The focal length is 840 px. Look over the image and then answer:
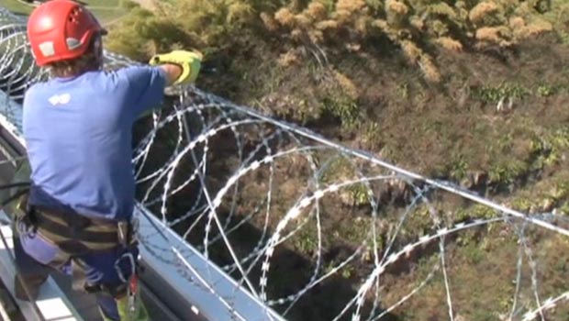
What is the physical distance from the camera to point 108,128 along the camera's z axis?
7.36ft

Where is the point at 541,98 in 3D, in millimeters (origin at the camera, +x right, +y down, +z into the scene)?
(3174, -764, 10312)

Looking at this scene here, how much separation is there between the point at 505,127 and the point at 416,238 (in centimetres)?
204

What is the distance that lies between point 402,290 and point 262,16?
11.1 feet

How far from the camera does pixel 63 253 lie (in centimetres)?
241

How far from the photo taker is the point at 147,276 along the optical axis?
12.0 ft

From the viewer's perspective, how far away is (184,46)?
29.8 feet

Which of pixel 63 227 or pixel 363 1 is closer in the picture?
pixel 63 227

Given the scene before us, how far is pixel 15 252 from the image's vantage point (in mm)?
2641

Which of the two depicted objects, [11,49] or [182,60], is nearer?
[182,60]

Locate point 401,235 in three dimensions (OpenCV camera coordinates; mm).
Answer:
(1289, 824, 9211)

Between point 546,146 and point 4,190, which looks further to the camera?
point 546,146

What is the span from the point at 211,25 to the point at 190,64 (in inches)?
272

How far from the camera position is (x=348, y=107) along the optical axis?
9.59 metres

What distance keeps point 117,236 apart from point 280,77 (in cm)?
726

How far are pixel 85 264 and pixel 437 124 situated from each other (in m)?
7.90

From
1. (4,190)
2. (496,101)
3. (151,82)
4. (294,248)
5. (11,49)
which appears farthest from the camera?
(496,101)

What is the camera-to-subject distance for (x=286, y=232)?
28.2 feet

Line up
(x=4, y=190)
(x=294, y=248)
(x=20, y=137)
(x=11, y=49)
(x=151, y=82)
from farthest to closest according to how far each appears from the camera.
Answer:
1. (x=294, y=248)
2. (x=11, y=49)
3. (x=20, y=137)
4. (x=4, y=190)
5. (x=151, y=82)

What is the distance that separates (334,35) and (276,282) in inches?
123

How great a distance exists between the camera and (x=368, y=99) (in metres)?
9.77

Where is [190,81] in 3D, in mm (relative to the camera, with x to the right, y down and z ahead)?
(-295, -249, 2621)

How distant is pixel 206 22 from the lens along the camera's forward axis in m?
9.34
